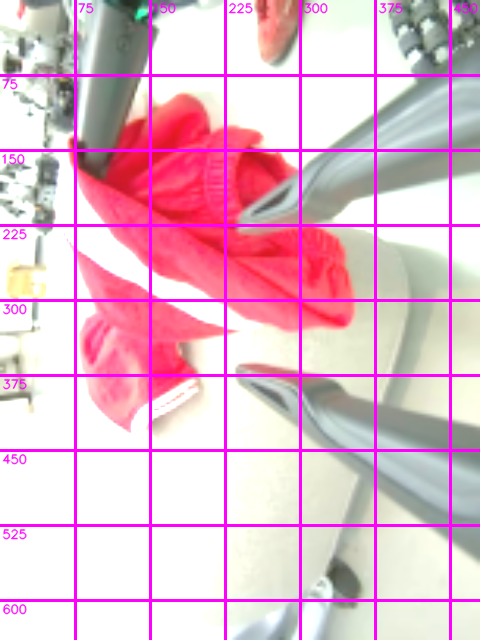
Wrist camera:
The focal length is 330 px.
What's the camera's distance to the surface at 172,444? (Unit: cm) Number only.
38.6
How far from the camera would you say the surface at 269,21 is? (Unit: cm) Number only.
63.4
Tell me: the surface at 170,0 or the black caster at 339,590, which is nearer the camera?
surface at 170,0
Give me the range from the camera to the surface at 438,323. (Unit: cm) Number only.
48.9
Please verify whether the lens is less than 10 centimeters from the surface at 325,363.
no
